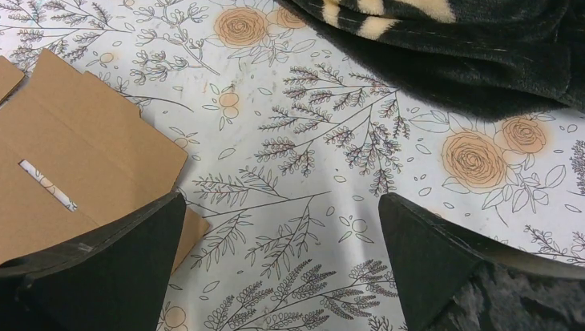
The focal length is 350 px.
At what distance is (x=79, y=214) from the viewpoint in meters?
0.188

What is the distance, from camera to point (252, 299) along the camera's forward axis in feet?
0.576

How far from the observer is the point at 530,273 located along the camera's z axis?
0.214 feet

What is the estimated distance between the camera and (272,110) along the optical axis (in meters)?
0.223

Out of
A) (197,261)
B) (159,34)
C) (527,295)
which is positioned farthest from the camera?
(159,34)

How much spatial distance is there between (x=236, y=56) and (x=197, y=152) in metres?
0.078

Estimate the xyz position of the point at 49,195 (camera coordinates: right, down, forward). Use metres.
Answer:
(-0.139, 0.017, 0.192)

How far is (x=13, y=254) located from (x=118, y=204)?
58 mm

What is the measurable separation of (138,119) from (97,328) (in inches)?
5.22

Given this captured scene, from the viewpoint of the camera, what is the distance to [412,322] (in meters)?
0.117

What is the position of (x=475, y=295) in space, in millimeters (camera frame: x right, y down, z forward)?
(41, 29, 78)

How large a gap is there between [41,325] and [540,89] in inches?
10.09

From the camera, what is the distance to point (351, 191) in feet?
0.664

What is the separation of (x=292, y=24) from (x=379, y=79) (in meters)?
0.077

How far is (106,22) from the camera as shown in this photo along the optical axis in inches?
9.76

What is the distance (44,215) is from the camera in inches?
7.37

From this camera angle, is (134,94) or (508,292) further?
(134,94)

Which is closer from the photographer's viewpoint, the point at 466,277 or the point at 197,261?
the point at 466,277

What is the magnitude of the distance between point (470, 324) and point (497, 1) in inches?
8.24

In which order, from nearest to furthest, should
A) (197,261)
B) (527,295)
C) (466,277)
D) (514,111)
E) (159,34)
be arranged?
(527,295)
(466,277)
(197,261)
(514,111)
(159,34)

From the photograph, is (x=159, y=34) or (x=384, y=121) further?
(x=159, y=34)

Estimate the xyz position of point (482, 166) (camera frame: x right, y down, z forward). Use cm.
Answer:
(11.6, 0.0, 21.3)

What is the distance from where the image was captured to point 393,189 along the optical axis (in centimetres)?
20.4
